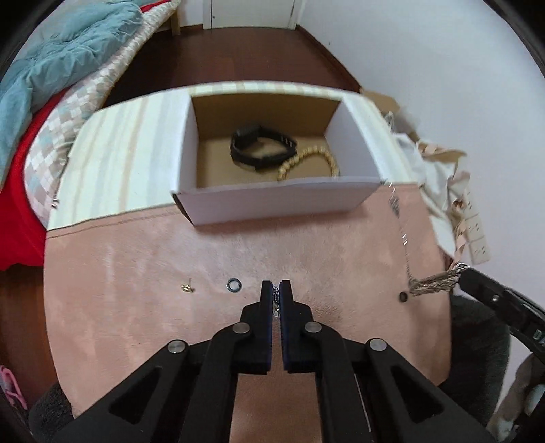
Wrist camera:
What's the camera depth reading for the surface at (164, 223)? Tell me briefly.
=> 19.8 cm.
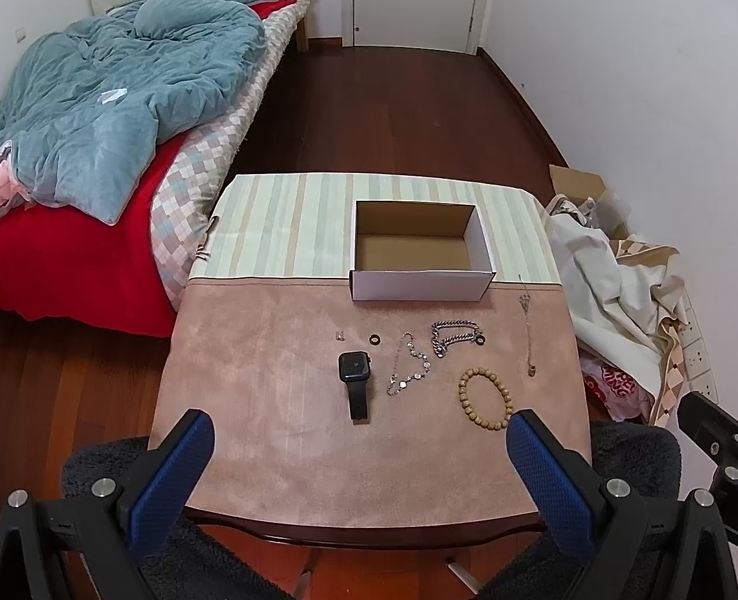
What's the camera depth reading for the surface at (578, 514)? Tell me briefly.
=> 6.3 cm.
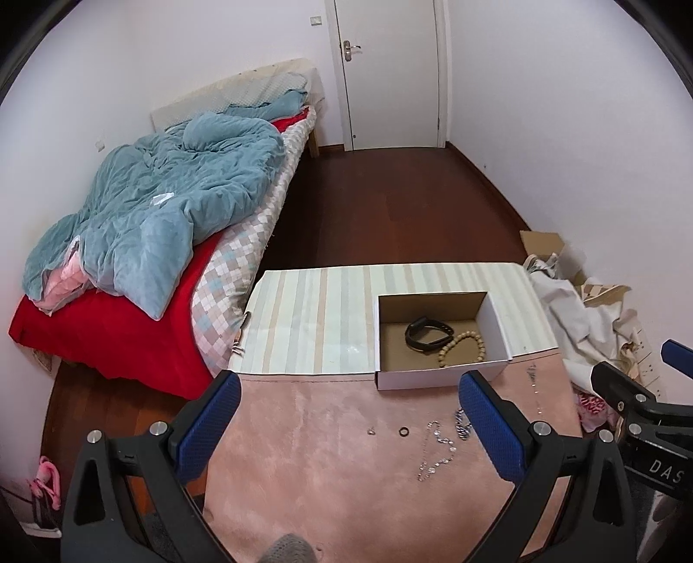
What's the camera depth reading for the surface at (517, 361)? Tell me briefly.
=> 35.9 cm.
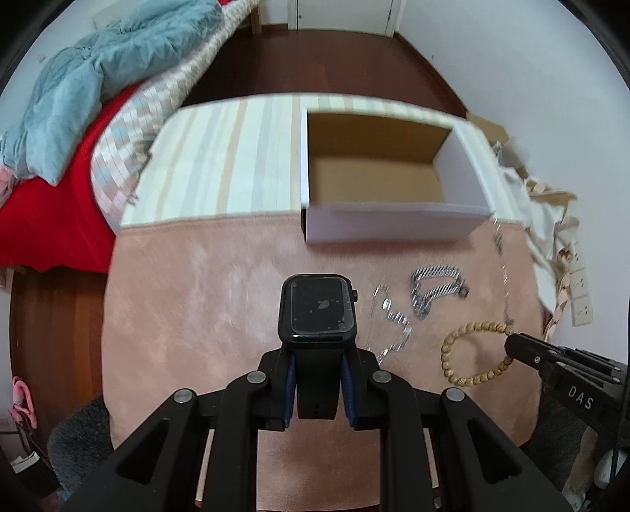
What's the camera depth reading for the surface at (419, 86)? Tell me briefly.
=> 106.2 cm.
